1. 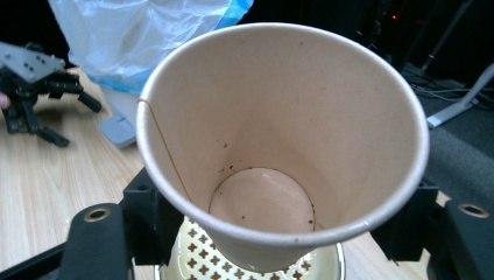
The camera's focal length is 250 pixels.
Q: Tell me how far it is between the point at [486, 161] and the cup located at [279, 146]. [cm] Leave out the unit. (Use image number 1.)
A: 173.8
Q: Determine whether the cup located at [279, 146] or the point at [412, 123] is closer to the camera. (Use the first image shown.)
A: point at [412, 123]
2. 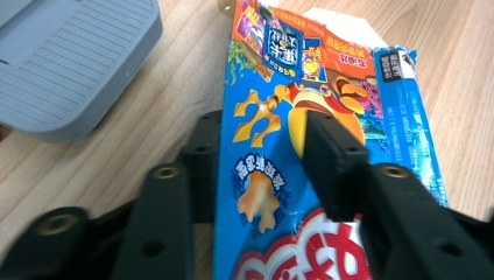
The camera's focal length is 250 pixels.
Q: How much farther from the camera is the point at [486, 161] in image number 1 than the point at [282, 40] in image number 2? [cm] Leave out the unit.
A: 121.5
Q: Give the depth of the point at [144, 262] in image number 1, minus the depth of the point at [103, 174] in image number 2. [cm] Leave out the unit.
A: -2.8
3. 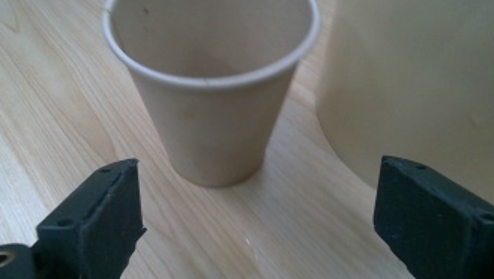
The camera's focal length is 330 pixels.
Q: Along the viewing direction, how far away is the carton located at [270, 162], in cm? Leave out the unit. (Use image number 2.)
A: 9.2
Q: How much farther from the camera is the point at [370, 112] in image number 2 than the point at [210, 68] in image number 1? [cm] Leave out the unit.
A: 3.4
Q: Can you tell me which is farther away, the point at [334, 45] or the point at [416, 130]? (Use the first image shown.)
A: point at [334, 45]
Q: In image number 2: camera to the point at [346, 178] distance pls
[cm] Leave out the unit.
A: 7.4
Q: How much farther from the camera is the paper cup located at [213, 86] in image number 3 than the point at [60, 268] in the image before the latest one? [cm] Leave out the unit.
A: 4.7
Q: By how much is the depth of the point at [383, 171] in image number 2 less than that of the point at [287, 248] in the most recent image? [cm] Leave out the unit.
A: 7.8
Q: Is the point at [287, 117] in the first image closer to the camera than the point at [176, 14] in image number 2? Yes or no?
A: yes
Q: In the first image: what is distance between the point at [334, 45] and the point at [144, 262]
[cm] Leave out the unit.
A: 8.9
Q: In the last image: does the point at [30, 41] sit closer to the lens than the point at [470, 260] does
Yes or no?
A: no
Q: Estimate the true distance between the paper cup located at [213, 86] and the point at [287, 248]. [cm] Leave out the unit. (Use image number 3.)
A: 9.0
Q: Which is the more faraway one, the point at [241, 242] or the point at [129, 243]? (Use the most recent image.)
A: point at [241, 242]
